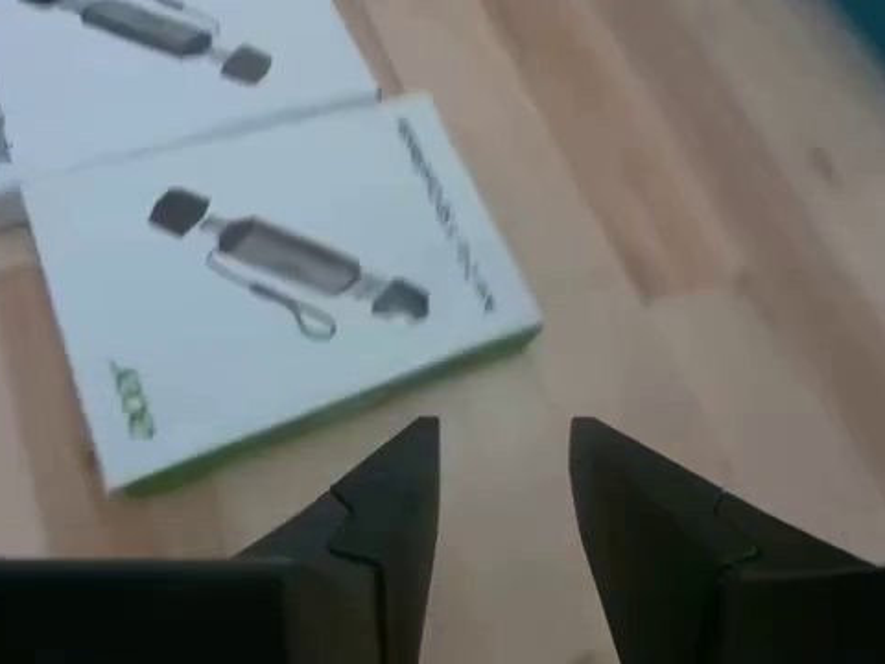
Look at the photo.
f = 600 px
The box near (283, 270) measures 11.5 cm across.
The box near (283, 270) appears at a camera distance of 16.1 cm.
